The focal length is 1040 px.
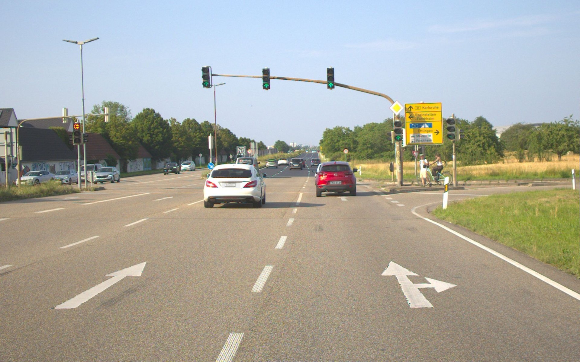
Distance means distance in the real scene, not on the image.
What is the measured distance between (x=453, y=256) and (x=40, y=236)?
8.67 metres

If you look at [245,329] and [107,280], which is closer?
[245,329]

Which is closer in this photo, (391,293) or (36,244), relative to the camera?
(391,293)

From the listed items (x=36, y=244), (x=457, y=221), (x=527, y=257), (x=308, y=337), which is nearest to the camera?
(x=308, y=337)

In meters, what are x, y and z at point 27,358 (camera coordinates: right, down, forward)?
(-2.01, 1.39, 7.99)

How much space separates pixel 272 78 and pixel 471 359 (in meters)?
47.8

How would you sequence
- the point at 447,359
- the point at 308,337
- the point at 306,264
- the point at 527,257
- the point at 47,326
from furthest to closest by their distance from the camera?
1. the point at 527,257
2. the point at 306,264
3. the point at 47,326
4. the point at 308,337
5. the point at 447,359

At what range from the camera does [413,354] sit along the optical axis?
321 inches

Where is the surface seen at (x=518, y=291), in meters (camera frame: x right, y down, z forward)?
(2.64, 1.30, 11.87)

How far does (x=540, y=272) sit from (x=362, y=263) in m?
2.64

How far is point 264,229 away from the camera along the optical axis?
22580 mm

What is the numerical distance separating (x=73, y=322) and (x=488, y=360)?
3.99 m

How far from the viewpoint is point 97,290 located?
12010 mm

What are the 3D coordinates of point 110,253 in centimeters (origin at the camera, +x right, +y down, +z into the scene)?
(-283, 121, 1647)

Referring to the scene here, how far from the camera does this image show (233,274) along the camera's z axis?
535 inches

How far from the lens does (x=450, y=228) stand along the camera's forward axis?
870 inches

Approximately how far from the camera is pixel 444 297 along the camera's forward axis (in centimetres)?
1123

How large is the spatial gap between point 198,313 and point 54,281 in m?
3.30

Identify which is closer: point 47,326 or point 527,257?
point 47,326

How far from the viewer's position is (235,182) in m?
32.2

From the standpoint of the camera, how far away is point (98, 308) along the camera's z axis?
10591 mm

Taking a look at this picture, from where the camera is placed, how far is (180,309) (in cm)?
1054

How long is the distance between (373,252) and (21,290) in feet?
21.4
